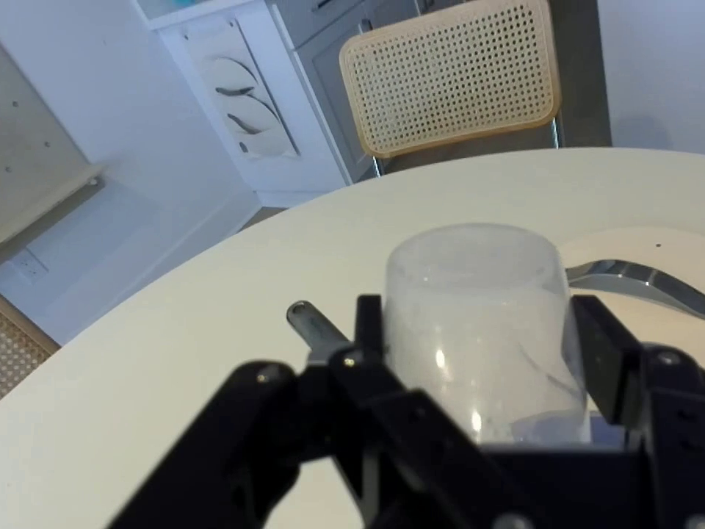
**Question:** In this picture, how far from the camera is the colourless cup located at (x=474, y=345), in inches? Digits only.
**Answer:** 5.9

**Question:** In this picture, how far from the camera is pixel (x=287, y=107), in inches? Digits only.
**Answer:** 85.3

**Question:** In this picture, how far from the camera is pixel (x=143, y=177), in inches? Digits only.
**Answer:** 89.2

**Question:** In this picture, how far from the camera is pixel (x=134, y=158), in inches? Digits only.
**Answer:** 87.7

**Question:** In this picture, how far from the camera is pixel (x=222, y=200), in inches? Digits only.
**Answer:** 101.4

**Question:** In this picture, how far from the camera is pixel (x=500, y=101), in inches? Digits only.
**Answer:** 45.2

